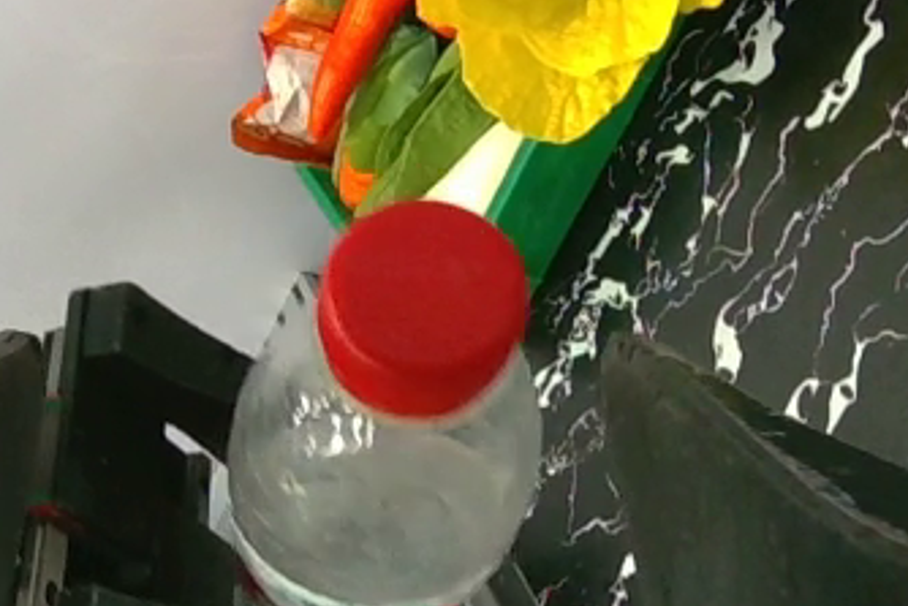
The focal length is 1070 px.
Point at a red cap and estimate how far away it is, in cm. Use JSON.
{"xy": [422, 308], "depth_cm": 15.5}
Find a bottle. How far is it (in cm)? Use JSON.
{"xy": [343, 512], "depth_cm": 20.8}
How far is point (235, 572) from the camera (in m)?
0.301
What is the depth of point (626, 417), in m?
0.131
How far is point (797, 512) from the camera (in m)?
0.085
